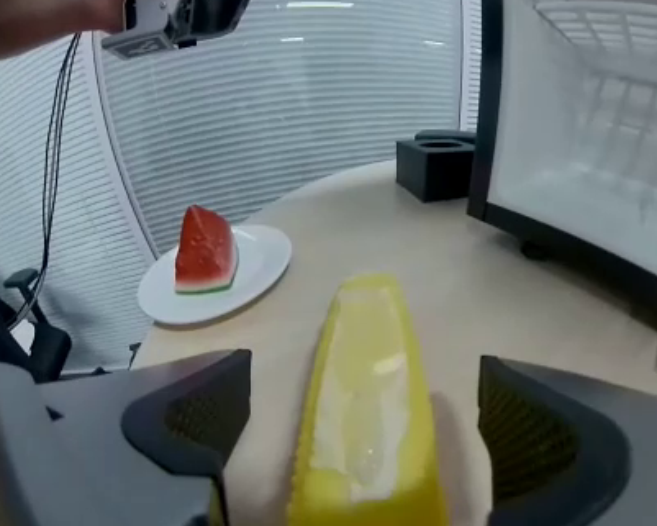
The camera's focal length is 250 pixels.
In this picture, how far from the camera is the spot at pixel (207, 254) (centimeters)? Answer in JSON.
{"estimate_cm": 20.2}

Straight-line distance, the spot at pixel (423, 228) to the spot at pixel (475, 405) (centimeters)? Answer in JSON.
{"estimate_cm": 19.7}

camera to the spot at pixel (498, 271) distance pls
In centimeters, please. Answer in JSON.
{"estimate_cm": 18.4}

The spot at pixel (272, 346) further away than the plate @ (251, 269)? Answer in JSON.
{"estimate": false}

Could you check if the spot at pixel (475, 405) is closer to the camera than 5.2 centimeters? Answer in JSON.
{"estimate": false}

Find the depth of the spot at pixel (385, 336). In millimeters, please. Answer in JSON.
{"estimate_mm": 98}

